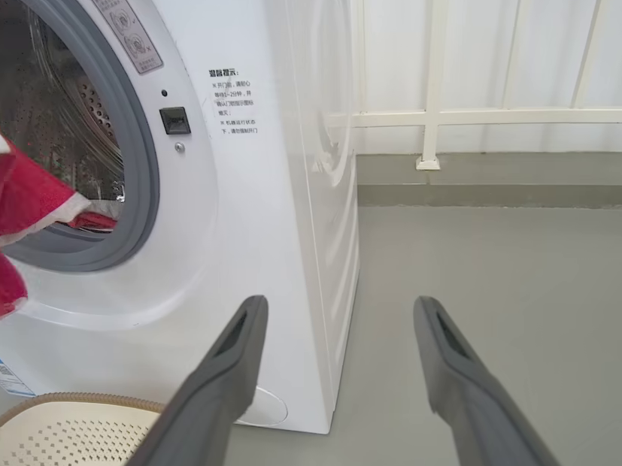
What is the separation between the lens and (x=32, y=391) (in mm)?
628

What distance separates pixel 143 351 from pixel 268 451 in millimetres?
242

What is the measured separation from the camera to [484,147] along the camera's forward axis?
1275 millimetres

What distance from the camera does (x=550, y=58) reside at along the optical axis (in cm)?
104.8

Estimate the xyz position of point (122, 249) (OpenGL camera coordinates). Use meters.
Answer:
(-0.212, -0.020, -0.424)

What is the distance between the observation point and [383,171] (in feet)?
4.075

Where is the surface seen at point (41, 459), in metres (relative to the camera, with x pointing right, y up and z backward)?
(-0.394, -0.329, -0.506)

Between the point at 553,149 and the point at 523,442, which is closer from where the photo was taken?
the point at 523,442

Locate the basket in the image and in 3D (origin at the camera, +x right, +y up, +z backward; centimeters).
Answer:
(36,458), at (-39.8, -32.3, -50.1)

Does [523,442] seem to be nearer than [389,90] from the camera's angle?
Yes

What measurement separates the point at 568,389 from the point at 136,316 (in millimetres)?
671

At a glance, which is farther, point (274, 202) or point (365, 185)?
point (365, 185)

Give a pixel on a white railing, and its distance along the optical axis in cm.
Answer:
(523, 116), 112.3 cm

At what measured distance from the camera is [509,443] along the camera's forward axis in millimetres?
59

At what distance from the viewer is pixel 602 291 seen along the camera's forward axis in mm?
744

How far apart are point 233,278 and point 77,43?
9.25 inches

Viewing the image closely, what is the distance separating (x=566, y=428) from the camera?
502mm

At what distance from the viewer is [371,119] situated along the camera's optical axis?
1234 millimetres

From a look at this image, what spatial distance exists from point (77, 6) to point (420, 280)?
29.58 inches
